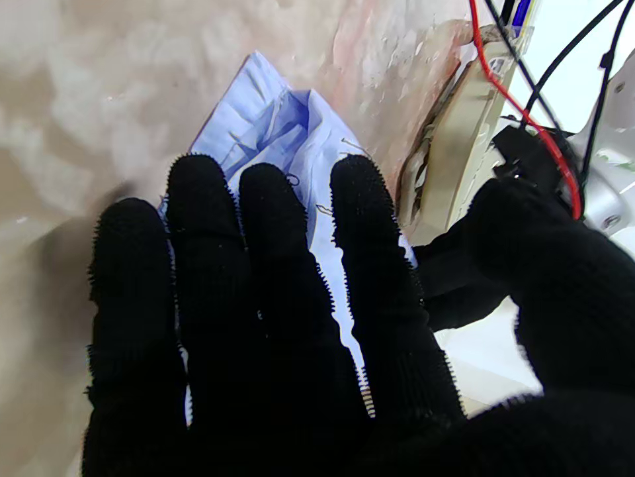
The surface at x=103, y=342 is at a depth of 8.9 centimeters.
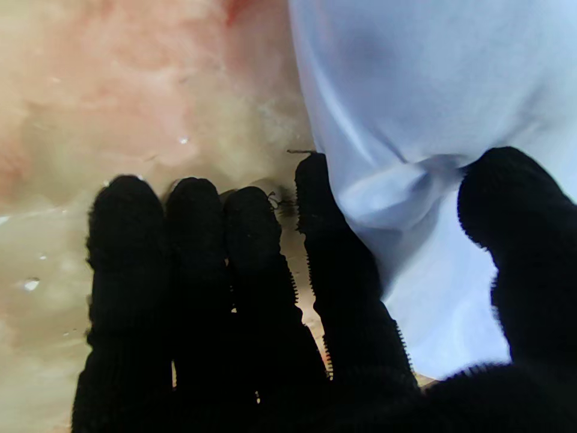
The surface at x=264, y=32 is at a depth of 8.8 centimeters.
